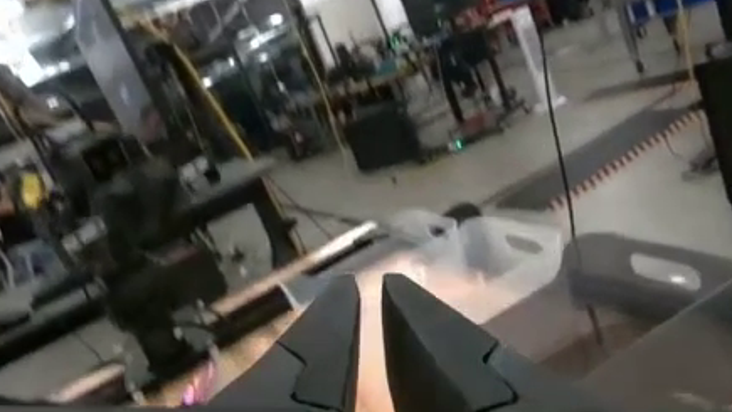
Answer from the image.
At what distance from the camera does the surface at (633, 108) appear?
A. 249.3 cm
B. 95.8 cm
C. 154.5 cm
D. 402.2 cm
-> D
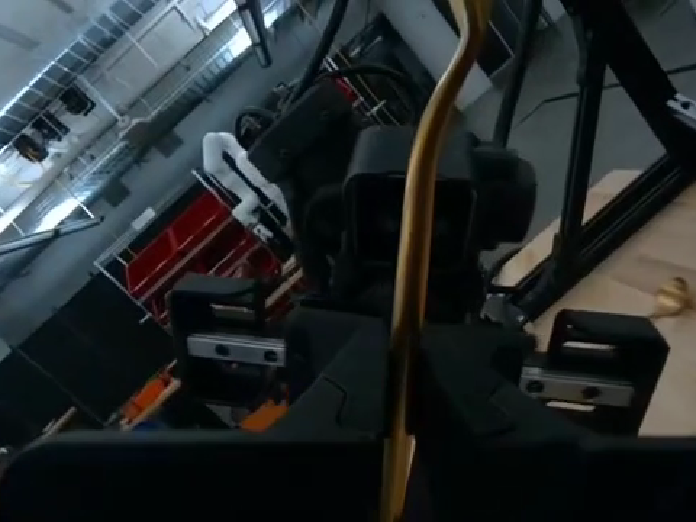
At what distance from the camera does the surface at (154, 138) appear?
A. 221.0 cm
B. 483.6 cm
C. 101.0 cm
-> B
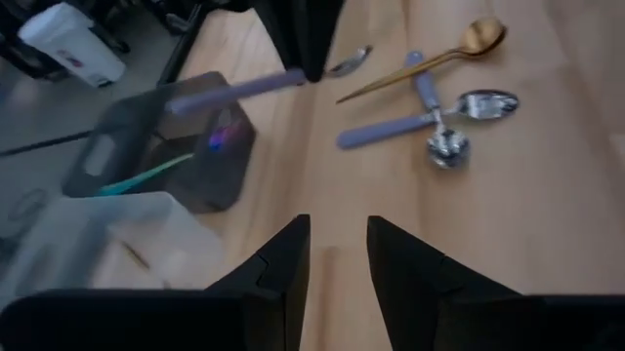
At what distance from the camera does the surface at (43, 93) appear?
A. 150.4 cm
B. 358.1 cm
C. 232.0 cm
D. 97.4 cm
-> B
